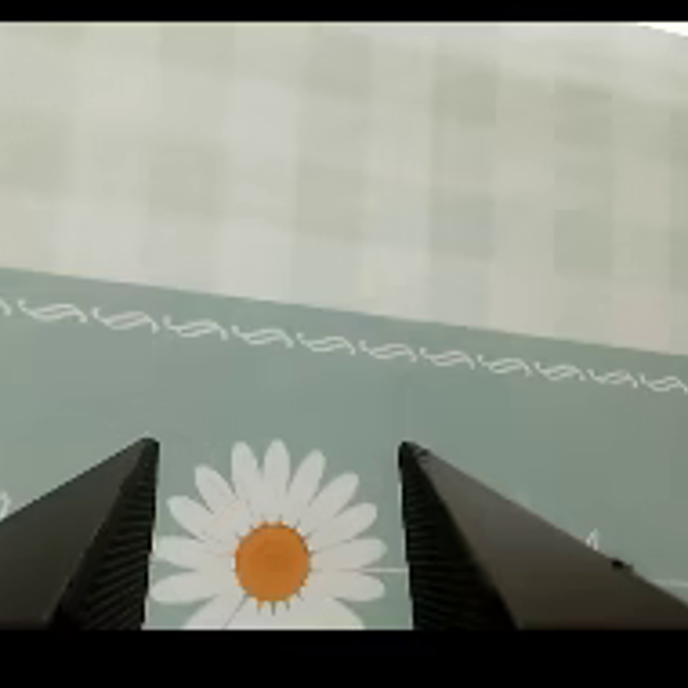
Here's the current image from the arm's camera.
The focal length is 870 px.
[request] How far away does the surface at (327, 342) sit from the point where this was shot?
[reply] It's about 17.9 in away.
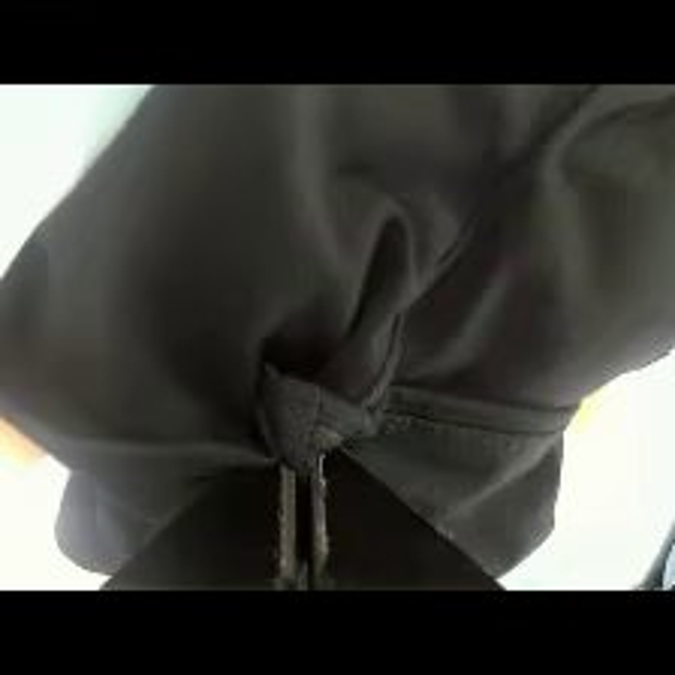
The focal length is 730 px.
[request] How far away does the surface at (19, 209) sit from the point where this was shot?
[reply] It's about 5.6 in away.
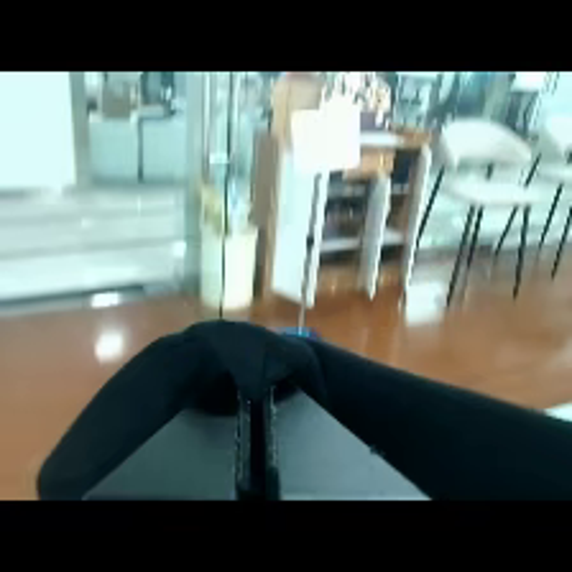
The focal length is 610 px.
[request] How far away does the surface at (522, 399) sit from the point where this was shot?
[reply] It's about 95.6 in away.
